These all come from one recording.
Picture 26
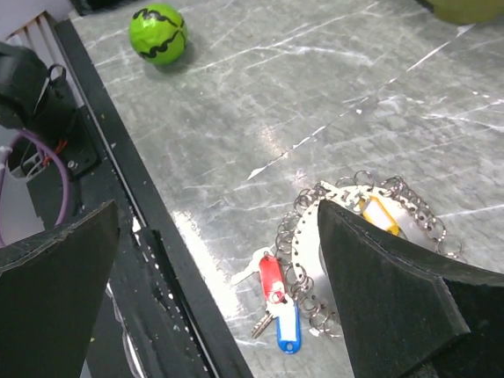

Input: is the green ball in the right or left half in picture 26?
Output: Left
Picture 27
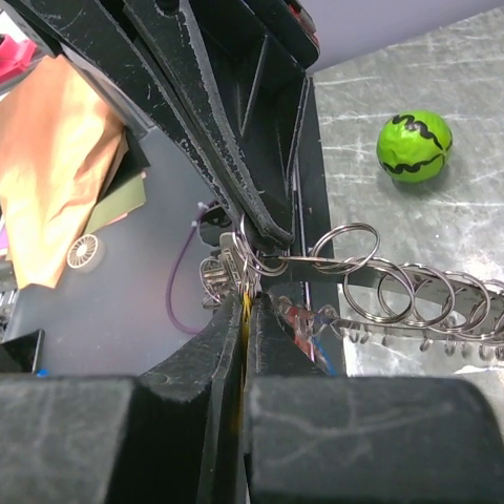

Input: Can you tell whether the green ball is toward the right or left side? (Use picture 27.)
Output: Right
